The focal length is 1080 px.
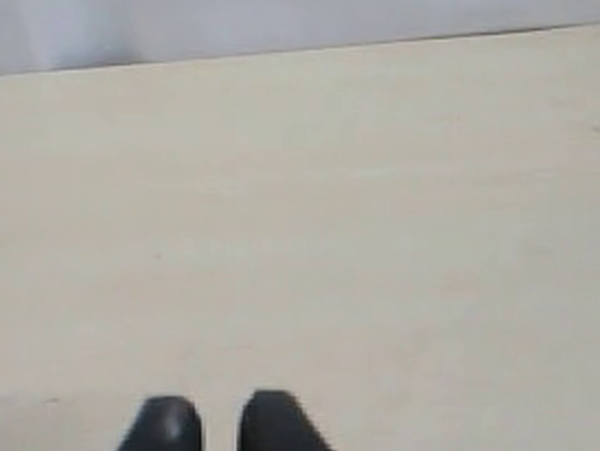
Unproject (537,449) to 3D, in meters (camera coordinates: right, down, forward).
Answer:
(0.083, 0.079, 0.395)

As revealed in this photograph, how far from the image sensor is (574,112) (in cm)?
61.4

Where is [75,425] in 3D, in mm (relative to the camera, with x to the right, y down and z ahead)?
(-86, 77, 410)

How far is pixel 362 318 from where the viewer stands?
461 millimetres

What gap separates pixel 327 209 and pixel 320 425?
0.15 metres

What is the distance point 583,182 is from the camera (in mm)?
550

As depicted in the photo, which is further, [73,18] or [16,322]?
[73,18]

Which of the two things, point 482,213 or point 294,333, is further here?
point 482,213

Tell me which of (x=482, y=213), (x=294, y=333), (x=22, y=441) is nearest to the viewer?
(x=22, y=441)

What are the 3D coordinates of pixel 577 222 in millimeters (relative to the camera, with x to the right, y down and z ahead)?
(127, -2, 520)

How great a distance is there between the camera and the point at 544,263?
49.2cm

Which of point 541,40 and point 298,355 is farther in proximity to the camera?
point 541,40

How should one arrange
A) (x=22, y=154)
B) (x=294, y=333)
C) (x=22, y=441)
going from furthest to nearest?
1. (x=22, y=154)
2. (x=294, y=333)
3. (x=22, y=441)

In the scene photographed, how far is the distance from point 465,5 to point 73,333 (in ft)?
1.20

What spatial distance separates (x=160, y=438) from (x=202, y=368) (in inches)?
13.29

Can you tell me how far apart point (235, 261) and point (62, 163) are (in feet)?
0.48

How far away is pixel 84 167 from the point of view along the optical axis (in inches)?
23.02

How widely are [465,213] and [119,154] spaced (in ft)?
0.64

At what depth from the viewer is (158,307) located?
472 mm

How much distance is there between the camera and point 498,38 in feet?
2.32

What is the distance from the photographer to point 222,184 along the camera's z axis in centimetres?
56.2

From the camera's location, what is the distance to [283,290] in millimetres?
480

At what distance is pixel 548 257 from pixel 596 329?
0.05 metres
